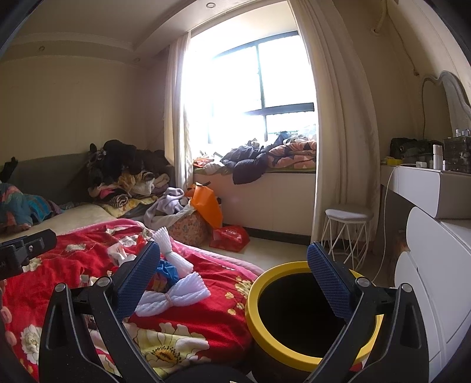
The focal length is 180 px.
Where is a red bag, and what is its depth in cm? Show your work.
Position in the image: (230, 237)
Opposite edges: (212, 235), (249, 241)
Size in pixels = sqrt((249 - 212)^2 + (241 - 235)^2) = 37 px
Real size: about 35.9 cm
Depth = focal length * real size / size in pixels = 180 * 35.9 / 37 = 174.6 cm
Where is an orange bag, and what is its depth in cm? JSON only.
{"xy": [206, 206], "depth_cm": 168.0}
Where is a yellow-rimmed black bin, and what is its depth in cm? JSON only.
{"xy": [253, 298], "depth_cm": 26.9}
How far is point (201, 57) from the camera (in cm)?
217.6
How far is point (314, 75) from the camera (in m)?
1.04
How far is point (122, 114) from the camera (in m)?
2.20
